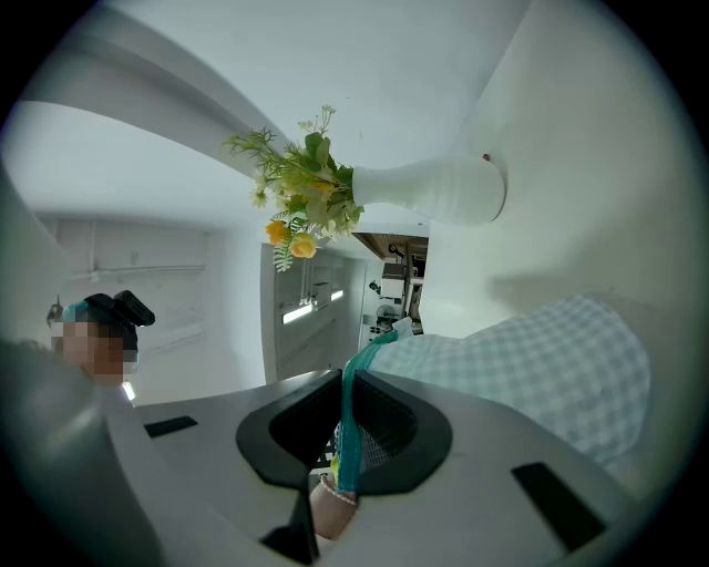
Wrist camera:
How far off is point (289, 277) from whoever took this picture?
Point (289, 277) sits about 348.9 centimeters away.
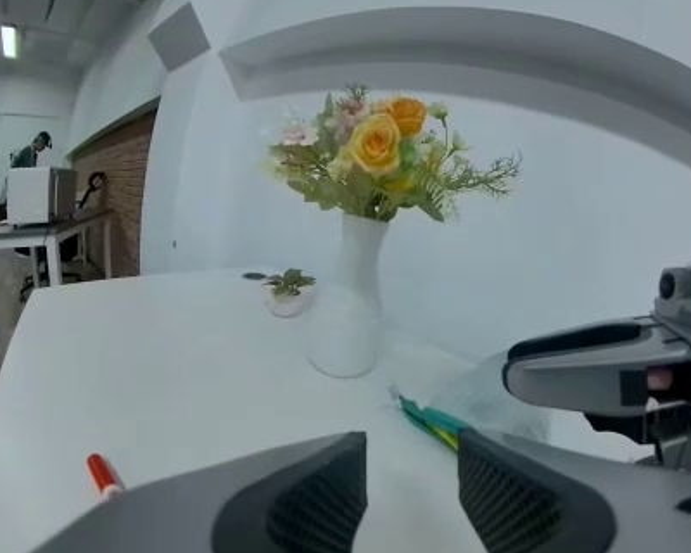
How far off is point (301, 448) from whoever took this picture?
Point (301, 448) sits about 9.2 centimeters away.
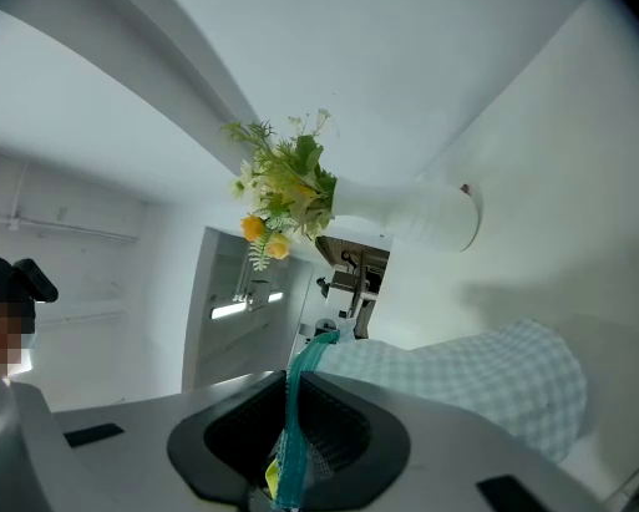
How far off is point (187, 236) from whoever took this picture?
Point (187, 236) sits about 149.7 centimeters away.
